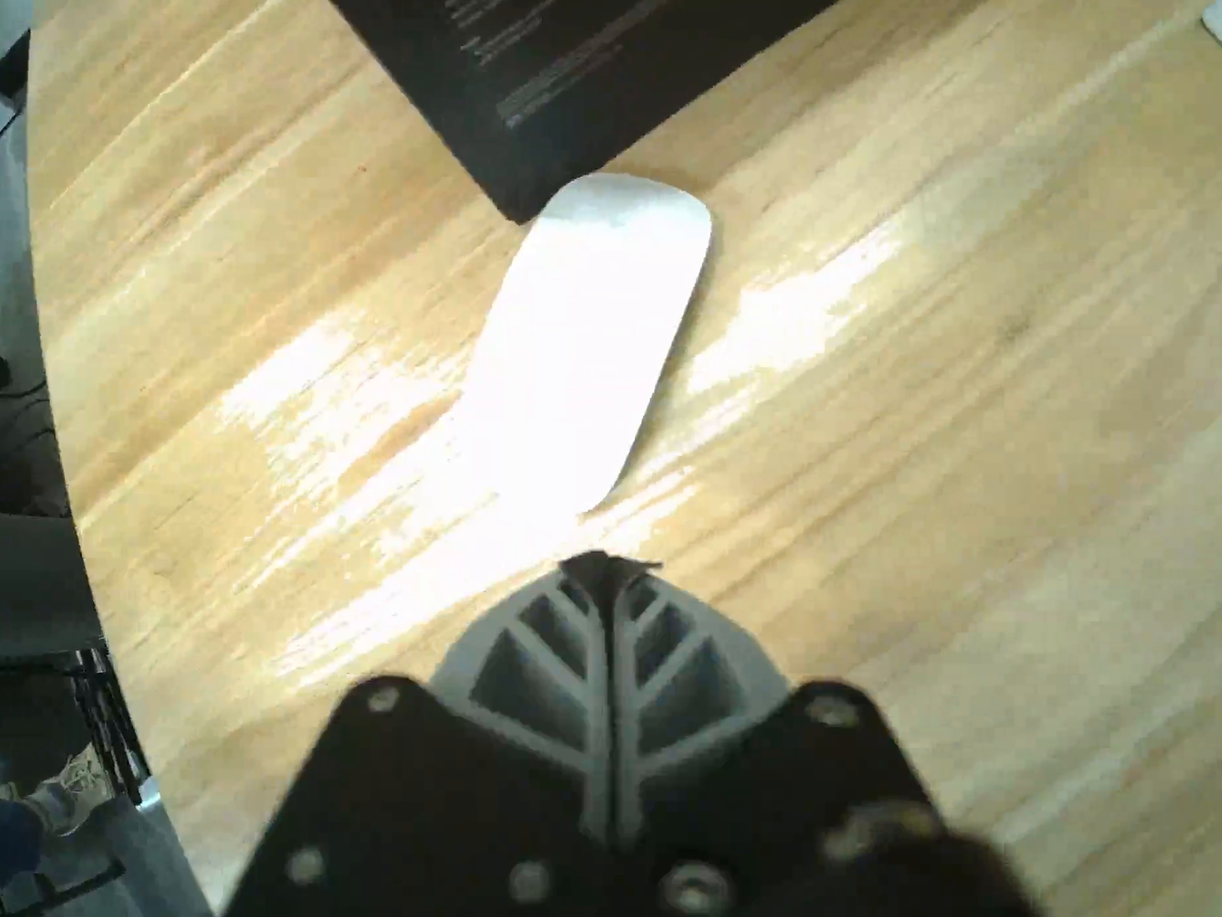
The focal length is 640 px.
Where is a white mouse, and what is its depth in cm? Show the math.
Location: (569, 357)
Opposite edges: (516, 497), (639, 177)
Span in pixels = sqrt((639 - 516)**2 + (497 - 177)**2) = 343 px
Actual span ~ 10.9 cm
Depth = focal length * actual span / span in pixels = 640 * 10.9 / 343 = 20.3 cm
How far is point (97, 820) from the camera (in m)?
1.007
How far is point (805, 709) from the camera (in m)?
0.074
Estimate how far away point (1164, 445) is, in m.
0.168
